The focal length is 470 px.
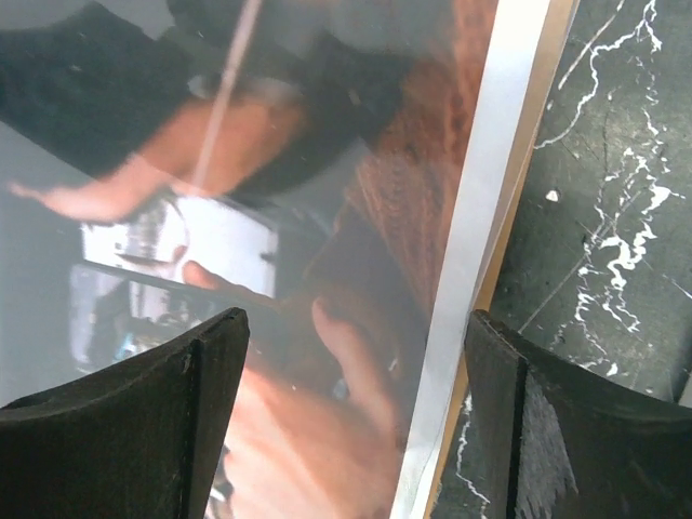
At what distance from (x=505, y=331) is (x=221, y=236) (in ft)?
0.496

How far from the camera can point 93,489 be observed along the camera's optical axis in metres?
0.070

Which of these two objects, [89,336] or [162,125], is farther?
[89,336]

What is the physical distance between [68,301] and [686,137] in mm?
306

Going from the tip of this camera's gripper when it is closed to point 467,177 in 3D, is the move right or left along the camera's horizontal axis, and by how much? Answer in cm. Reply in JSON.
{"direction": "right", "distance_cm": 4.5}

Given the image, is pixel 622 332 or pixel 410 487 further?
pixel 410 487

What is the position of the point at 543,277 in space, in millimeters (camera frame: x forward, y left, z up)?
(184, -80, -7)

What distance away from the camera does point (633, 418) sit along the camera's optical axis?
5.3cm

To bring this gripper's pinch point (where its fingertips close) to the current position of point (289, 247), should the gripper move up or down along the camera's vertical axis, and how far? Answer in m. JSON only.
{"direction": "up", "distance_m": 0.025}

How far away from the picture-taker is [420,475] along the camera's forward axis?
22.1 cm

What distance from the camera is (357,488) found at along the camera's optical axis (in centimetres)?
23.5

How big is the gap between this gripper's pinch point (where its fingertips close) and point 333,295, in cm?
6.5

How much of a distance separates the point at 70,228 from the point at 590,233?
255 millimetres

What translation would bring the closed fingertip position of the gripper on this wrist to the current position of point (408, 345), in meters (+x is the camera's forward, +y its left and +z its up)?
(0.057, -0.026, -0.019)

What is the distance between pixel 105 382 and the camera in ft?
0.292

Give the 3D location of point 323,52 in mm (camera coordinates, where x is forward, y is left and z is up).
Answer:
(189, 9, 83)

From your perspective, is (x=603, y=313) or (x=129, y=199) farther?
(x=129, y=199)

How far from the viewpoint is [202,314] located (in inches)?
9.54

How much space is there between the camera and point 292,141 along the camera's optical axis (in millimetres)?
203

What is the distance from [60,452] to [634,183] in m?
0.184

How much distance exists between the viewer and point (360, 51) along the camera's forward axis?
0.604 ft

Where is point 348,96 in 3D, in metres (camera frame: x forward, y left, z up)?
(0.190, -0.001, 0.066)

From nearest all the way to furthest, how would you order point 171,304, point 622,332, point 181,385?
point 181,385
point 622,332
point 171,304

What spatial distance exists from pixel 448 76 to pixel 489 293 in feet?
0.286

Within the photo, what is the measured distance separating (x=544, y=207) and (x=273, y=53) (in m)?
0.127

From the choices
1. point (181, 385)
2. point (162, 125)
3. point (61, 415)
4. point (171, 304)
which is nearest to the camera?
point (61, 415)

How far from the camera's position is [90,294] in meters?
0.265
